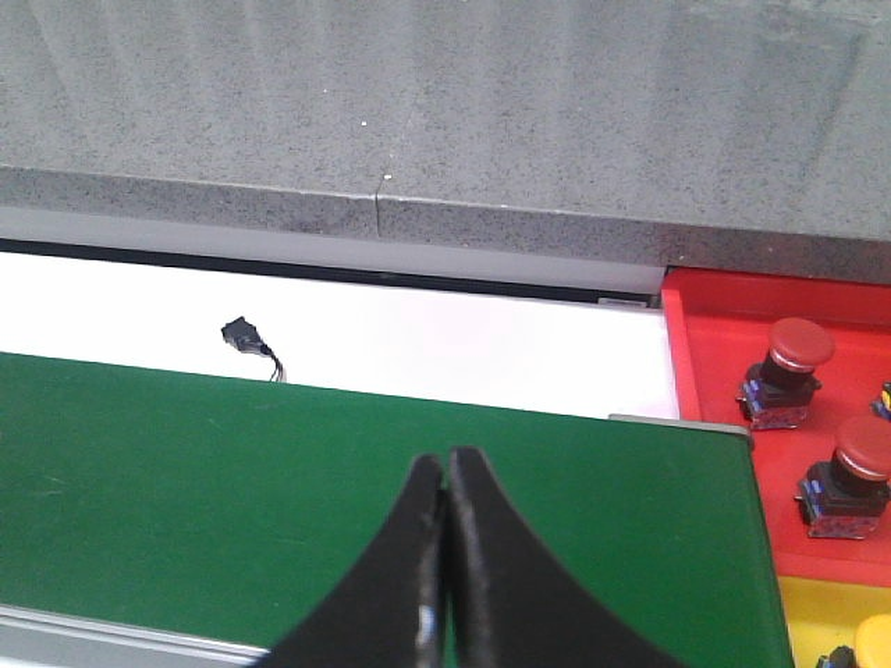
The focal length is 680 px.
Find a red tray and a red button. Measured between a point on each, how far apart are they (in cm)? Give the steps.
Red tray: pixel (721, 313), depth: about 54.2 cm
Red button: pixel (865, 434), depth: about 37.4 cm
Offset across the image: about 6.7 cm
Depth offset = 54.2 - 37.4 = 16.8 cm
Distance = sqrt(offset across the image^2 + depth offset^2) = sqrt(6.7^2 + 16.8^2) = 18.1 cm
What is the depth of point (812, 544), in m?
0.41
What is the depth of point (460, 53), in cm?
70.0
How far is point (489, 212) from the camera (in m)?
0.50
